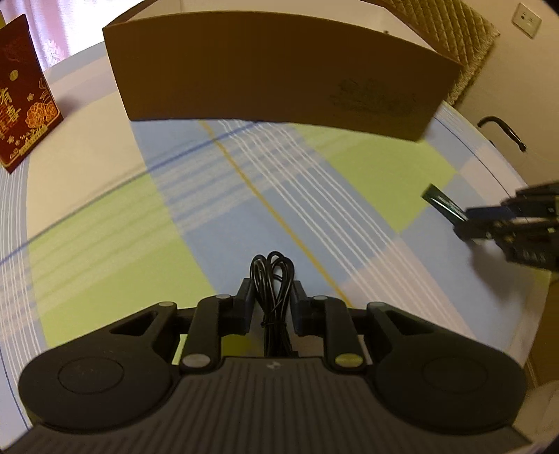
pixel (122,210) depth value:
19 centimetres
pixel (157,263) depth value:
17 centimetres
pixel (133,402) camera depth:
4 centimetres
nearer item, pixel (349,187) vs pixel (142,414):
Pixel (142,414)
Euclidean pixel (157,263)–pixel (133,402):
14 centimetres
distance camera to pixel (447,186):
24 centimetres
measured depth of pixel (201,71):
20 centimetres
